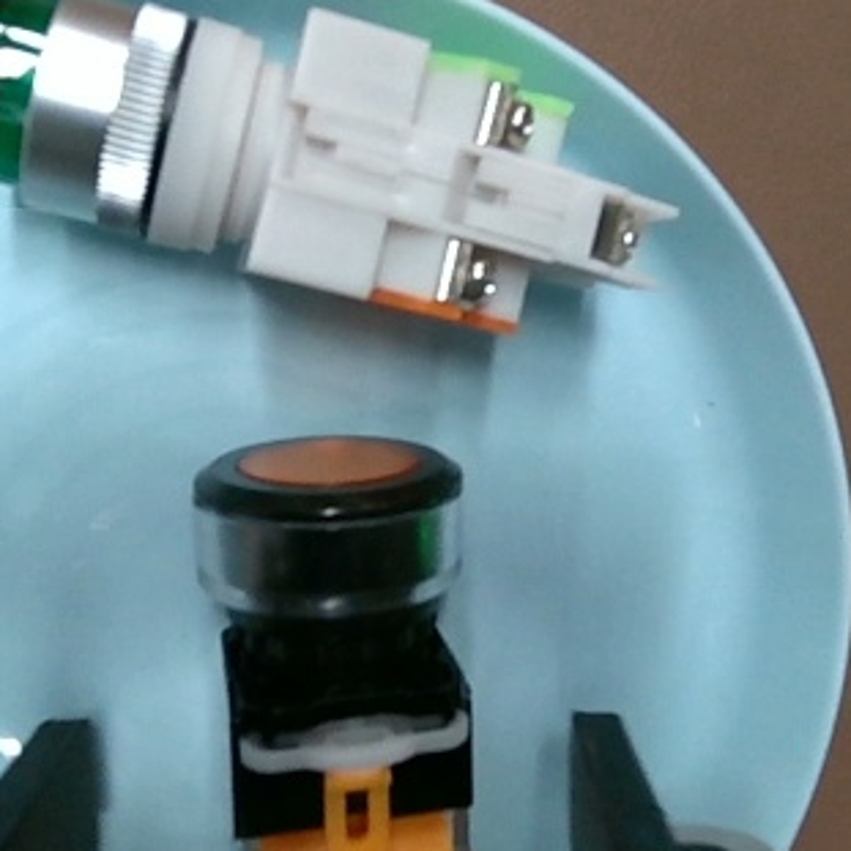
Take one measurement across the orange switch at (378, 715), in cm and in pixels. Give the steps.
True span ≈ 2.9 cm
Opposite edges: (227, 723), (473, 711)
Apparent span = √((473 - 227)² + (723 - 711)²) = 246 px
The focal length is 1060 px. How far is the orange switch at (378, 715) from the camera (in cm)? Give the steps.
Depth = focal length · true span / apparent span = 1060 · 2.9 / 246 = 12.5 cm
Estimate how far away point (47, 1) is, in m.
0.12
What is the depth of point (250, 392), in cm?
15.4
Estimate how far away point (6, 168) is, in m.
0.12
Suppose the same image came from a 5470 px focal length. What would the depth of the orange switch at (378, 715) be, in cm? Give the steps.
Depth = focal length · true span / apparent span = 5470 · 2.9 / 246 = 64.5 cm
